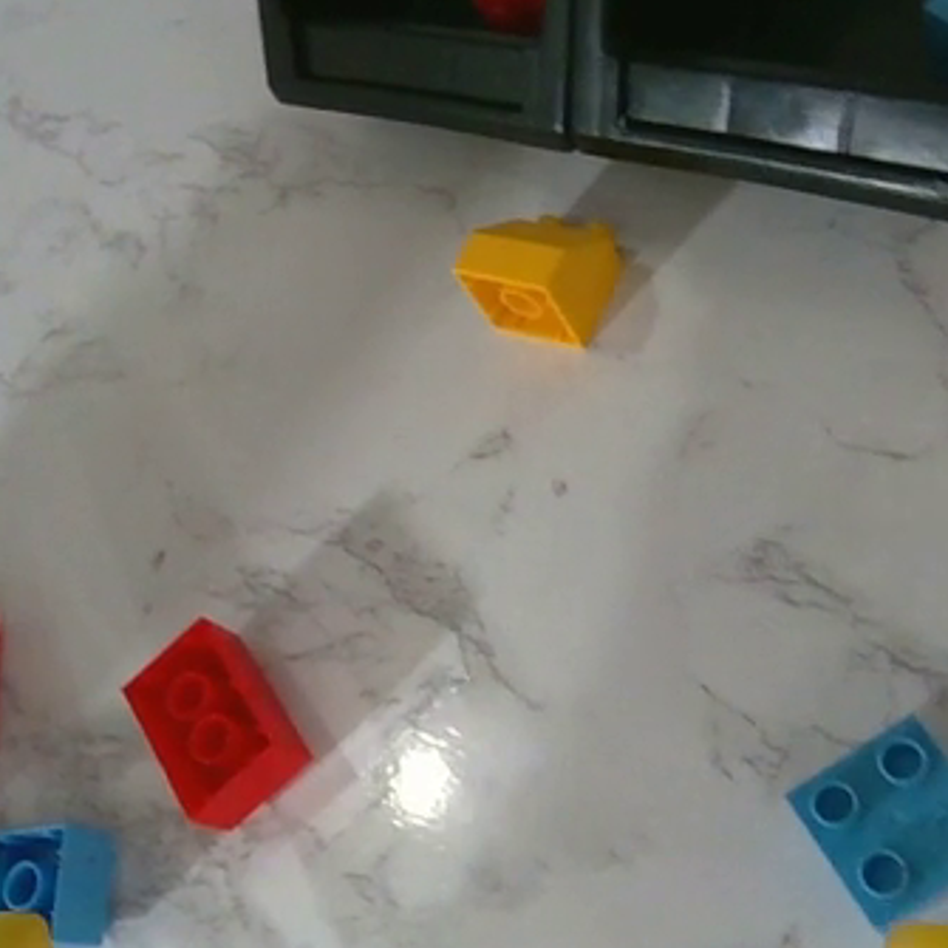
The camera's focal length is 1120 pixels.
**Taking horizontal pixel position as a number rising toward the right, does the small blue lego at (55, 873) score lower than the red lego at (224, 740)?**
Yes

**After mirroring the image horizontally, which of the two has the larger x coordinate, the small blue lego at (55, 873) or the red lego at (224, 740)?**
The small blue lego

